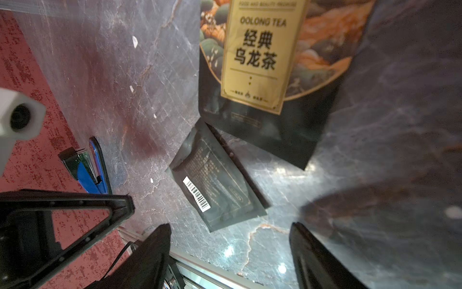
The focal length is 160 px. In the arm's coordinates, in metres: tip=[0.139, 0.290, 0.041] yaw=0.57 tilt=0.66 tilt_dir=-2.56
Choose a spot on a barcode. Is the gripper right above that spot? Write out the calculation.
Barcode: at (202, 204)
Spot straight below the gripper: (253, 202)
Gap right in the image ≈ -0.053 m
Gap up in the image ≈ -0.035 m
Image right, in the arm's axes = (cos(yaw), sin(yaw)) = (cos(0.57), sin(0.57)) = (0.842, 0.540)
Image up, in the arm's axes = (-sin(yaw), cos(yaw)) = (-0.540, 0.842)
Move = gap right × image right + gap up × image up = -0.053 × (0.842, 0.540) + (-0.035) × (-0.540, 0.842) = (-0.026, -0.058) m
Target = tip + move = (0.139, 0.290) + (-0.026, -0.058) = (0.113, 0.232) m
Length of the move = √((-0.026)² + (-0.058)²) = 0.064 m
Lined up (within 0.02 m)? 0.064 ≥ 0.02, so no
